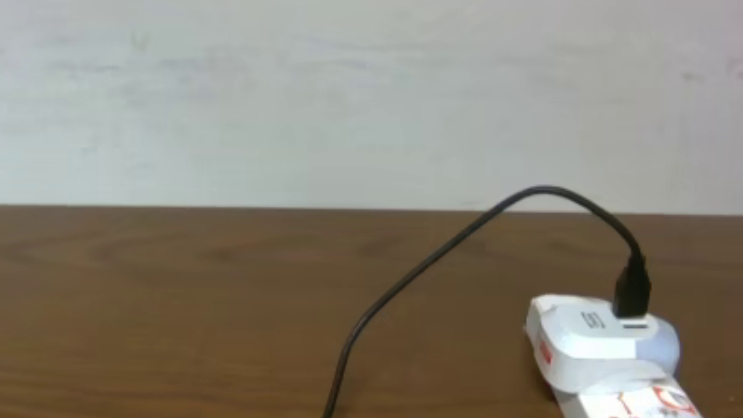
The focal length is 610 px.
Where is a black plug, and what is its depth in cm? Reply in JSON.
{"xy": [631, 293], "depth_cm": 32.6}
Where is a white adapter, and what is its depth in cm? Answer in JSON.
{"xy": [607, 359], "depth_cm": 31.9}
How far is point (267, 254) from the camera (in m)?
0.532
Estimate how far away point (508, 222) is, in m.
0.572
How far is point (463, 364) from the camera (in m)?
0.390
